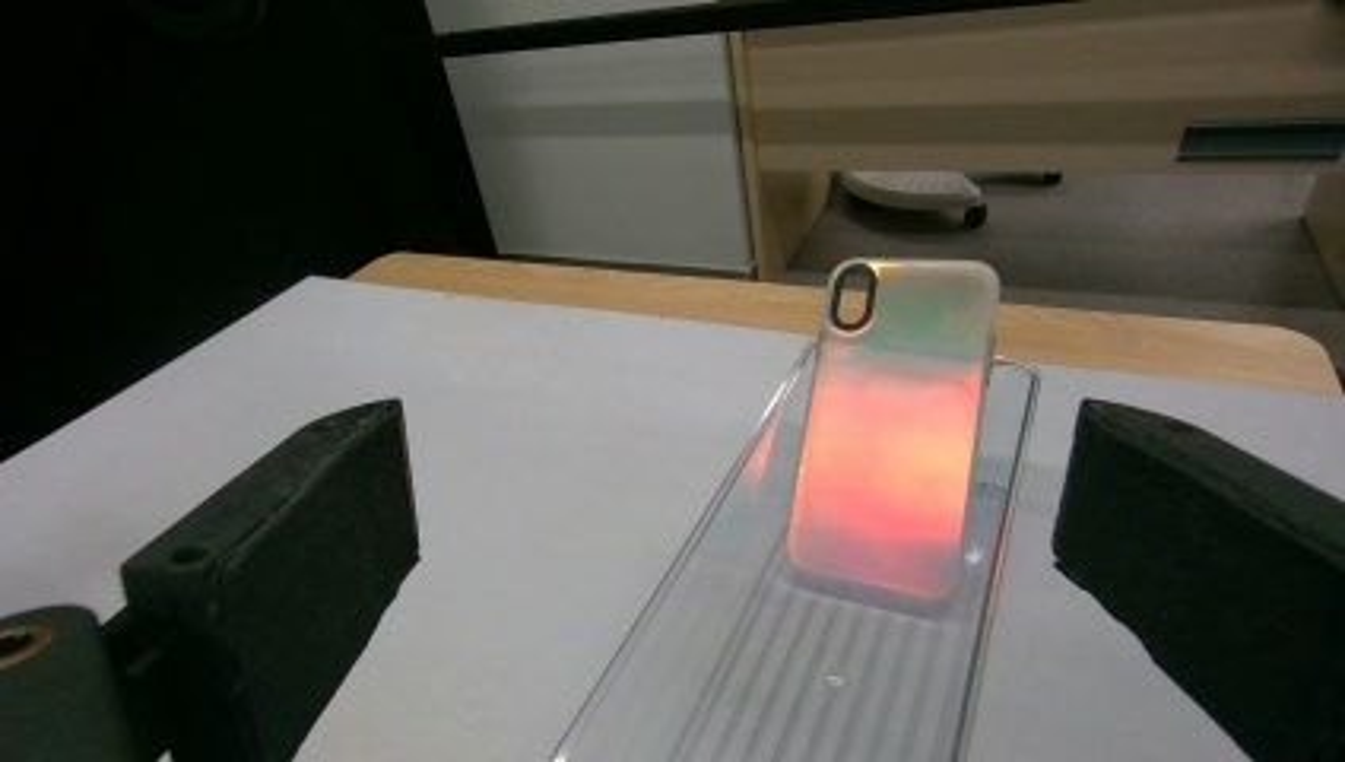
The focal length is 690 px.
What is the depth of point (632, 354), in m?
0.477
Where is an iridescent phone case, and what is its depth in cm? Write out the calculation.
Pixel: (892, 430)
Opposite edges: (866, 599), (918, 260)
Span in the image = sqrt((918 - 866)^2 + (599 - 260)^2) = 343 px
Real span: about 14.8 cm
Distance from the camera = focal length * real span / span in the image = 690 * 14.8 / 343 = 29.8 cm
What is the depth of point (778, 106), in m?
1.414
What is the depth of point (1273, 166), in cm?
110.7
